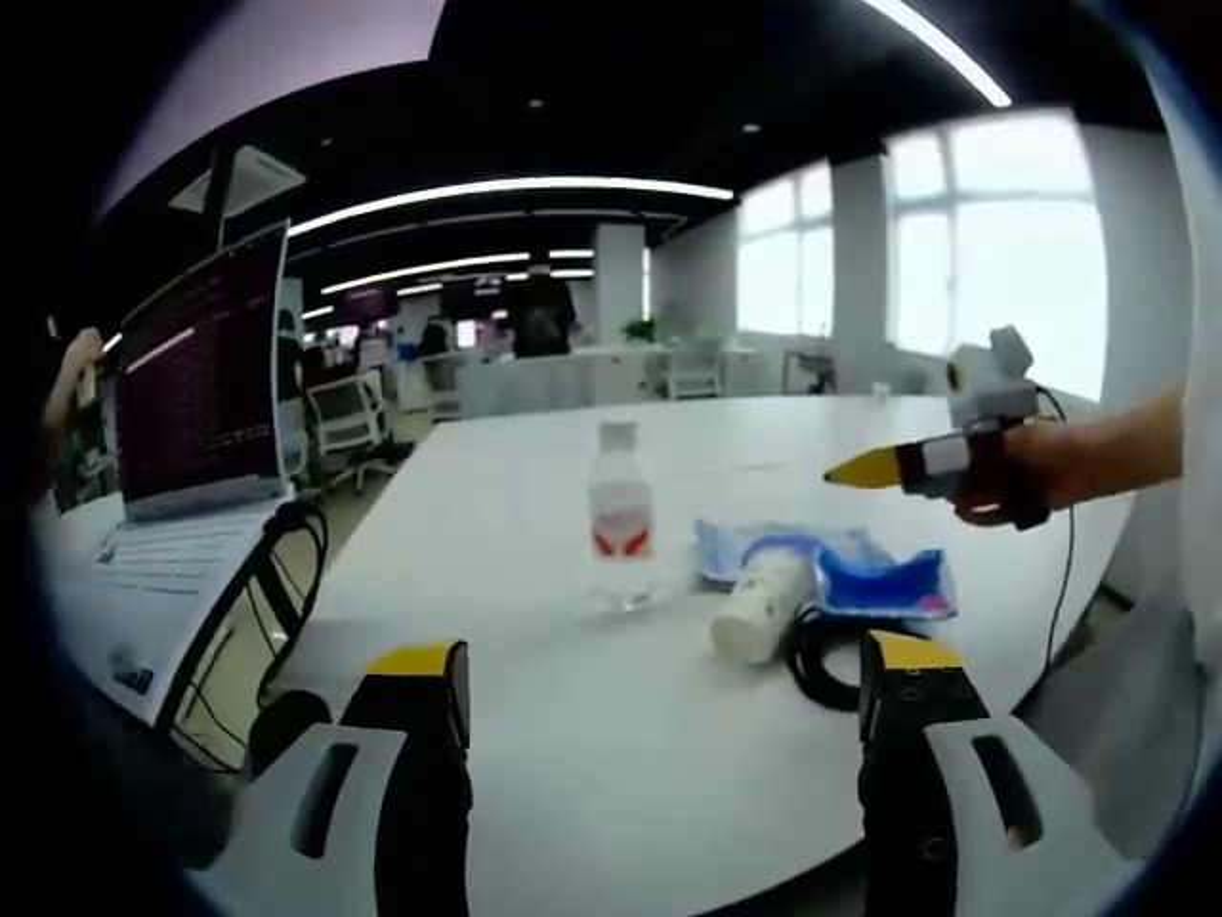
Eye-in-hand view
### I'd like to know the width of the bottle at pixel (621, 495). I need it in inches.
2.0 inches

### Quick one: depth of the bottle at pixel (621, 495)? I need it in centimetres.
32.1 centimetres

